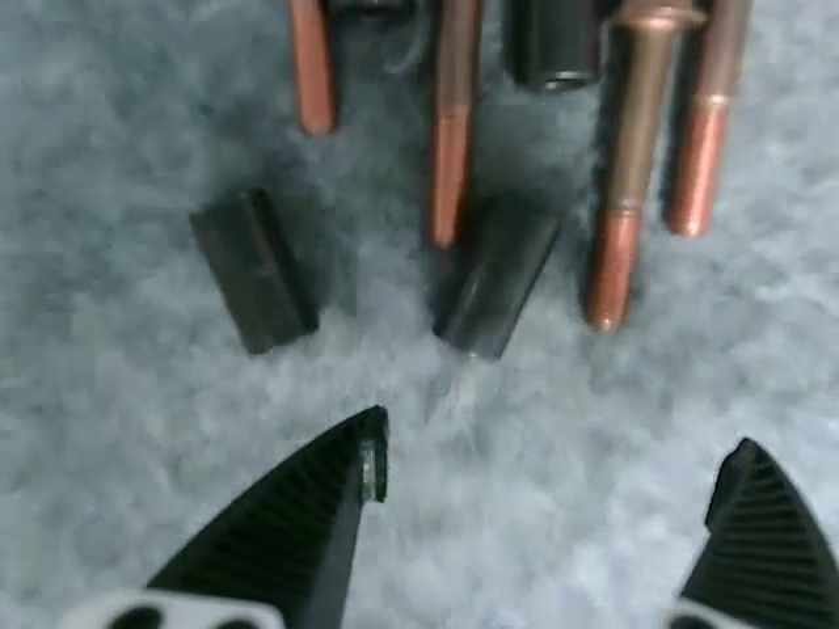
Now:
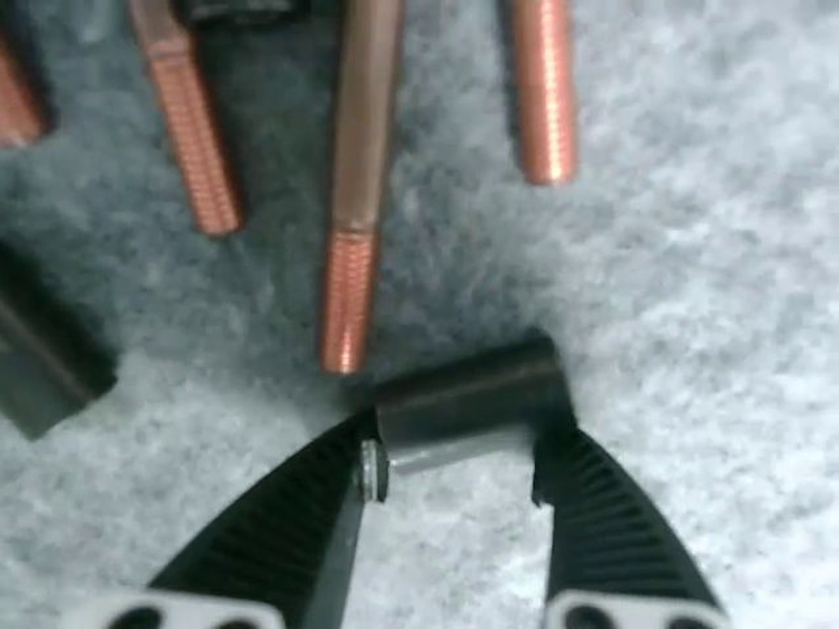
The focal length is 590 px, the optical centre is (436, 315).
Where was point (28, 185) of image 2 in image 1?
[301, 162]
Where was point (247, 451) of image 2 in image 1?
[393, 407]
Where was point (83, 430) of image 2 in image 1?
[264, 364]
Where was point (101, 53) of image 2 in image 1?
[390, 83]
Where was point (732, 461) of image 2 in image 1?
hidden
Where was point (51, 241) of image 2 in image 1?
[301, 208]
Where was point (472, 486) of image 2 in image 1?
[567, 473]
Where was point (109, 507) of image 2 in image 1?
[258, 439]
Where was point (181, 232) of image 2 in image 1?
[402, 220]
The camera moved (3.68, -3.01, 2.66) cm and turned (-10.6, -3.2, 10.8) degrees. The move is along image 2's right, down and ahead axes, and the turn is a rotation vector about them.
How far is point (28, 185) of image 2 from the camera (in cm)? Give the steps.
Match in image 1: (301, 162)
Lens distortion: small
Corrected for the turn = (301, 162) rotated by (10.6, 3.2, -10.8) degrees = (290, 69)
Disparity in x = 290 - 28 = 262 px
Pixels from centre = 290 - 436 = -146 px
Depth = (focal length * move right - pixels from centre * move ahead) / disparity = (590 * 3.68 - (-146) * 2.66) / 262 = (2171.2 - (-388.36)) / 262 = 2559.56 / 262 = 9.8 cm
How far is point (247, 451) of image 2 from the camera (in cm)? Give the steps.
Match in image 1: (393, 407)
Lens distortion: small
Corrected for the turn = (393, 407) rotated by (10.6, 3.2, -10.8) degrees = (434, 301)
Disparity in x = 434 - 247 = 187 px
Pixels from centre = 434 - 436 = -2 px
Depth = (focal length * move right - pixels from centre * move ahead) / disparity = (590 * 3.68 - (-2) * 2.66) / 187 = (2171.2 - (-5.32)) / 187 = 2176.52 / 187 = 11.6 cm
